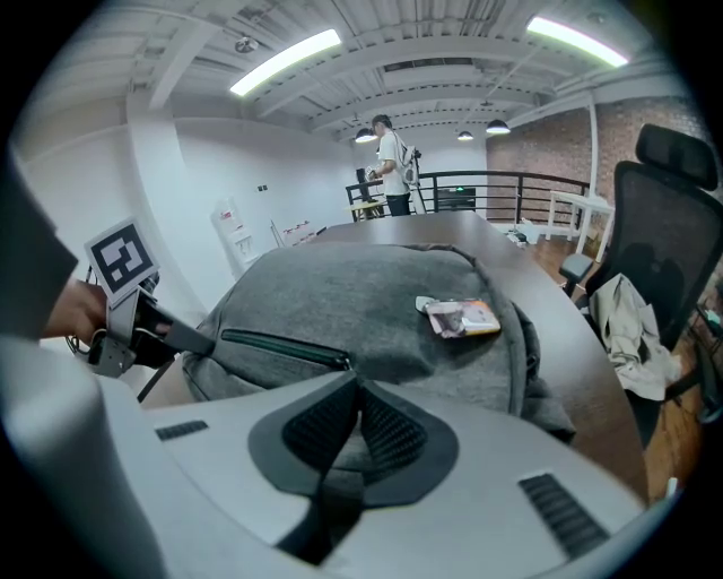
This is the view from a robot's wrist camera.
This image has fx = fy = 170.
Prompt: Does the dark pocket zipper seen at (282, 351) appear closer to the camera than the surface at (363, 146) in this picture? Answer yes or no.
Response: Yes

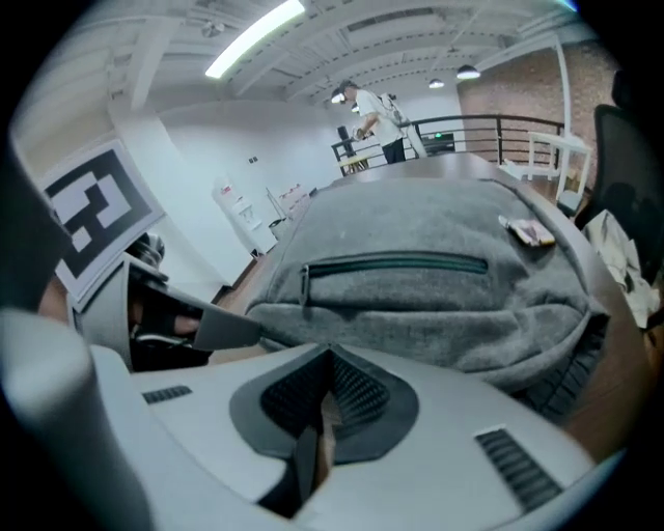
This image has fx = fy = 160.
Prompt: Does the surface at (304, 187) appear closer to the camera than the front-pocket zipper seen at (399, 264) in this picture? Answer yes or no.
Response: No

